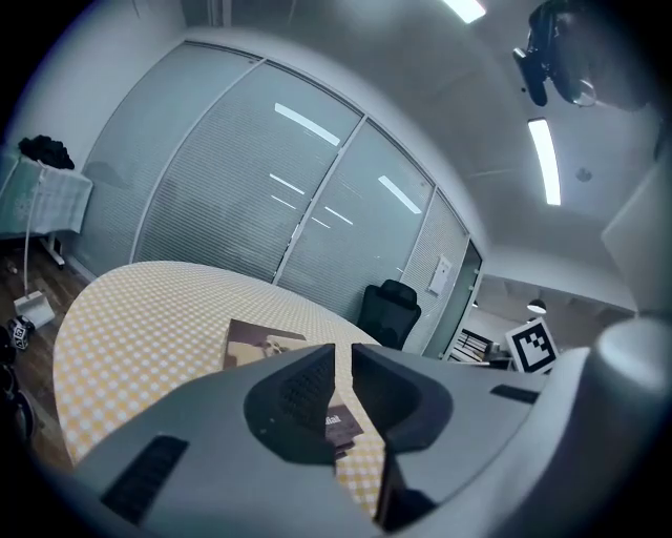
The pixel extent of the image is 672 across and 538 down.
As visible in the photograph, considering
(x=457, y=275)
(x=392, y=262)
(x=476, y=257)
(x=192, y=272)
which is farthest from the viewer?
(x=476, y=257)

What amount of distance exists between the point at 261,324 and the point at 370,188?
1301 mm

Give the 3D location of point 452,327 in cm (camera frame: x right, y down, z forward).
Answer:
(198.9, 104.1, 234.9)

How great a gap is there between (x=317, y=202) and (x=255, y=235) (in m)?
0.51

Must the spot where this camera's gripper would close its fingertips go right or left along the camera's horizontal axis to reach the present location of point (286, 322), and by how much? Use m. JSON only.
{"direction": "left", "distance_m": 0.192}

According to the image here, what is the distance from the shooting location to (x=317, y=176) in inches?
42.69

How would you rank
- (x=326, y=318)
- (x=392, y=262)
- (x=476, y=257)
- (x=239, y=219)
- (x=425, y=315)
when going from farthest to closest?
1. (x=476, y=257)
2. (x=425, y=315)
3. (x=392, y=262)
4. (x=239, y=219)
5. (x=326, y=318)

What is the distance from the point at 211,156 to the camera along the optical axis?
761mm

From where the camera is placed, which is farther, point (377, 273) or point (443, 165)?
point (443, 165)

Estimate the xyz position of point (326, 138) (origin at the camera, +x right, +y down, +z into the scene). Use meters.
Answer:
(-0.103, -1.034, 1.046)

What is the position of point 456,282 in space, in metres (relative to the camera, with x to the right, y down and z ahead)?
(1.769, 0.209, 2.070)

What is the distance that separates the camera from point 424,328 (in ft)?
6.29

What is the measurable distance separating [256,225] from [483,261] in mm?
3532

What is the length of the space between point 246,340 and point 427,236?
74.58 inches

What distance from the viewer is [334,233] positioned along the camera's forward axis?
121.9 cm

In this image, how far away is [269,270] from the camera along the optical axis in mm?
1067

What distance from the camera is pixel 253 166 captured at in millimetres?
896

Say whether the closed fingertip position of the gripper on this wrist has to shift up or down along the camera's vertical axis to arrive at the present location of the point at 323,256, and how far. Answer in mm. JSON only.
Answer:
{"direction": "up", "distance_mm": 142}

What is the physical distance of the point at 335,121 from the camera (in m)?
1.04

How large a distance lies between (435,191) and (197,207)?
7.385 feet

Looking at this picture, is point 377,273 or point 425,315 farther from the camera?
point 425,315

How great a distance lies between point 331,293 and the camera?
1.29 meters

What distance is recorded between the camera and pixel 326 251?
1216mm

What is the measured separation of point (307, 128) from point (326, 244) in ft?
3.06

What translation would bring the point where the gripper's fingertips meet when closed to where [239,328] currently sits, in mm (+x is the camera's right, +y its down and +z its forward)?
(-187, 56, 140)

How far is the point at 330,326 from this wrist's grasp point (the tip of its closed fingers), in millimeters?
606

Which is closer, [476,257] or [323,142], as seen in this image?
[323,142]
